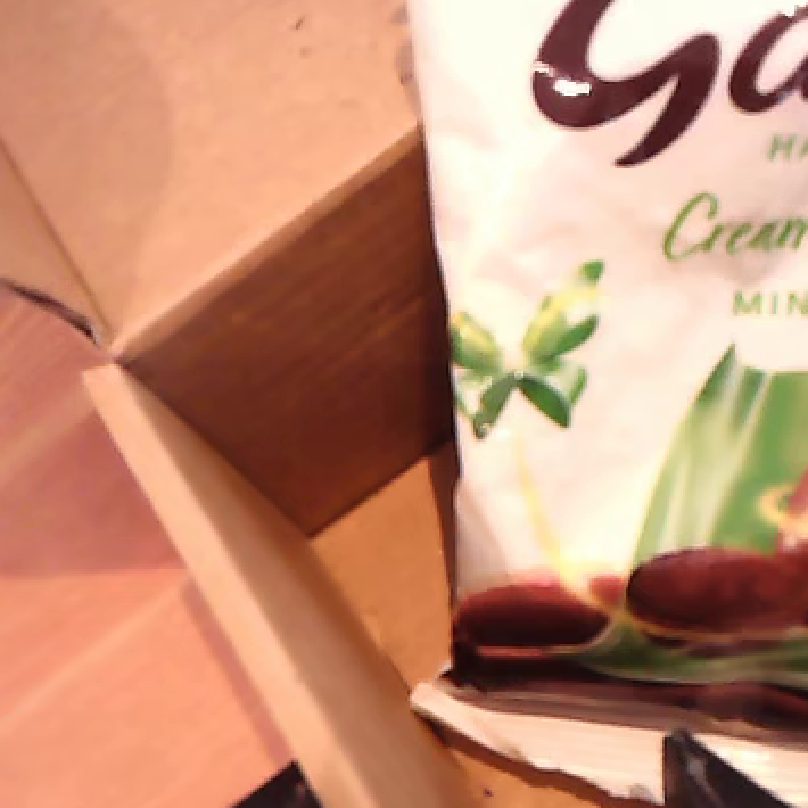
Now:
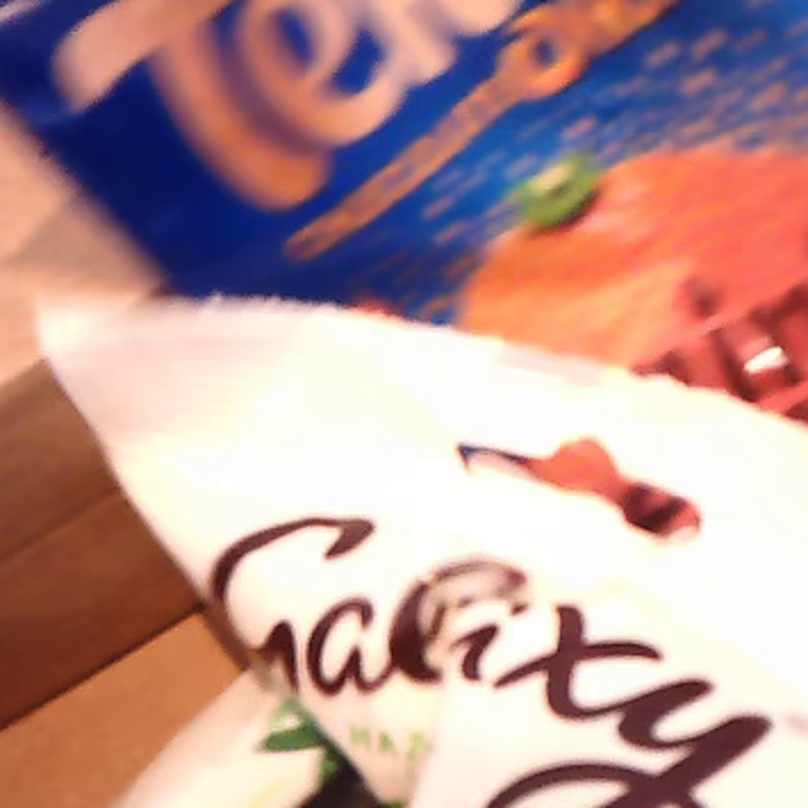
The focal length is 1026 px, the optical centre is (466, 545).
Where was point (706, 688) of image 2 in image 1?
out of view
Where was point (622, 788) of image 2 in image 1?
moved
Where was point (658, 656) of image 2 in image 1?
out of view
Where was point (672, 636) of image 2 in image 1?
out of view
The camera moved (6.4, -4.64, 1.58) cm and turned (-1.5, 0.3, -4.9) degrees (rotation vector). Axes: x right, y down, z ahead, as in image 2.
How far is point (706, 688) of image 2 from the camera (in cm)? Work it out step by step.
In image 1: out of view, so can't triangulate
Depth by eye ≈ 8.7 cm
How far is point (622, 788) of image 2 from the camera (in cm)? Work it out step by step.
In image 1: it moved, so can't triangulate
Depth by eye ≈ 8.4 cm
